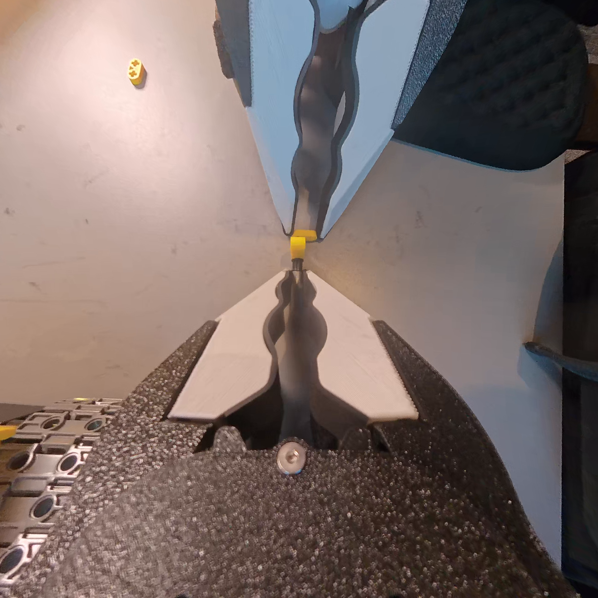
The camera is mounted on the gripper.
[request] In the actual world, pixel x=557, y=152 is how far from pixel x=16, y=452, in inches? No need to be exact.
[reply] 13 inches.
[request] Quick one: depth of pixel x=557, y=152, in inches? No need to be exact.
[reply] 7 inches.
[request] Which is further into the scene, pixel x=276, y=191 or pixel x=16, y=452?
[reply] Pixel x=276, y=191.
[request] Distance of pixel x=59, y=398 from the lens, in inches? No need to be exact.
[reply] 5 inches.
